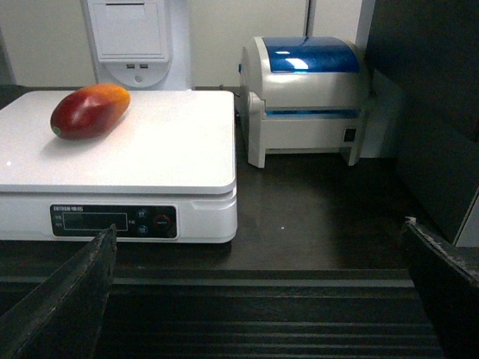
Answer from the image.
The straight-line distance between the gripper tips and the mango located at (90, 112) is 13.7 inches.
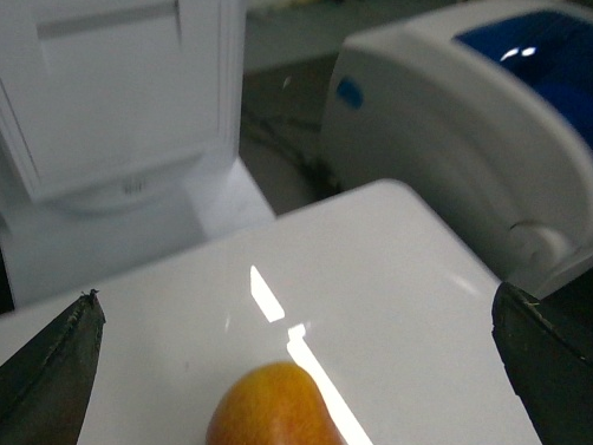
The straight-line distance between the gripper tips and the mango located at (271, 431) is 4.6 inches.
